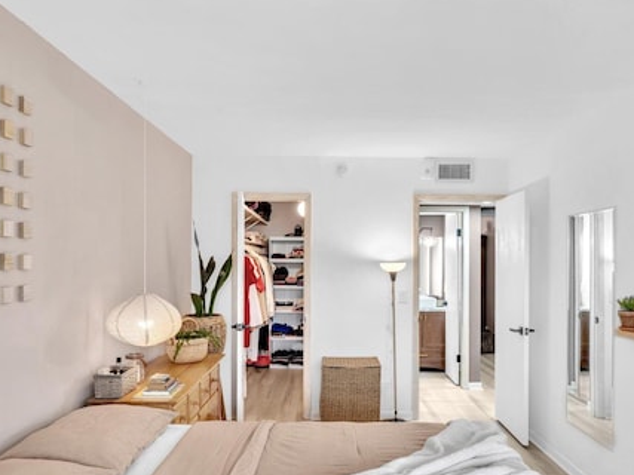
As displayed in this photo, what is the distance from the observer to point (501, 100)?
303cm

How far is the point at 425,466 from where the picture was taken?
164cm

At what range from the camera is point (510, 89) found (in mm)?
2858

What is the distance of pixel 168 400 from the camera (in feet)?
8.12

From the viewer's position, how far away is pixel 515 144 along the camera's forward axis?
4.09 meters

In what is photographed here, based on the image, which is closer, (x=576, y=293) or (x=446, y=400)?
(x=576, y=293)

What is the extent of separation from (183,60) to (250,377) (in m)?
4.46

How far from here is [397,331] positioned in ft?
14.7

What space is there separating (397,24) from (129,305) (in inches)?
72.8

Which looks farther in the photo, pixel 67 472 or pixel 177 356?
pixel 177 356

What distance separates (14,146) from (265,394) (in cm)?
401

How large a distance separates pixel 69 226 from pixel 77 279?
0.27 metres

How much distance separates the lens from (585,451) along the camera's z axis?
3.13 metres

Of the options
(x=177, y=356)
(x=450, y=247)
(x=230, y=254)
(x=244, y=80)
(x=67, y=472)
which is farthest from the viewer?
(x=450, y=247)

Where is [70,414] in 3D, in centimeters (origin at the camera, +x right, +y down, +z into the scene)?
(-105, 76, 211)

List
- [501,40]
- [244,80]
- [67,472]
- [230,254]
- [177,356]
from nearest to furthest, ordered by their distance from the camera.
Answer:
[67,472], [501,40], [244,80], [177,356], [230,254]

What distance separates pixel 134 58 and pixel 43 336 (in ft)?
4.52

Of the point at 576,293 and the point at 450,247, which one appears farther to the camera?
the point at 450,247

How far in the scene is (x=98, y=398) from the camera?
8.20ft

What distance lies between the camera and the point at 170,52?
2.45 metres

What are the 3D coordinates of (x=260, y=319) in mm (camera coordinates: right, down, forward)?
(-616, 916, 5441)

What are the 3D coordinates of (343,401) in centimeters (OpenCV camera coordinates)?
(23, 141, 416)

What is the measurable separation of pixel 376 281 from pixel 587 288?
5.91 ft
